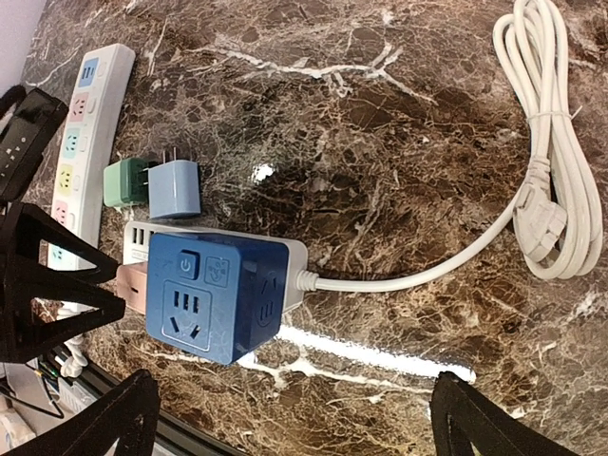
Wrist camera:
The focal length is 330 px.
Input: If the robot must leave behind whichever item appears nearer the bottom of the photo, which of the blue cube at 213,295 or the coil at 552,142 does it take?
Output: the coil
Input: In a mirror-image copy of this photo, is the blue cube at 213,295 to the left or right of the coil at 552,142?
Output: right
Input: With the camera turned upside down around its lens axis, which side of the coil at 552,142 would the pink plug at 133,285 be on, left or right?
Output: right
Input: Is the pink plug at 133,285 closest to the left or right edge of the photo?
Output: left
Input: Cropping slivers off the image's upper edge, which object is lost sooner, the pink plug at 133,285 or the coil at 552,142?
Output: the coil
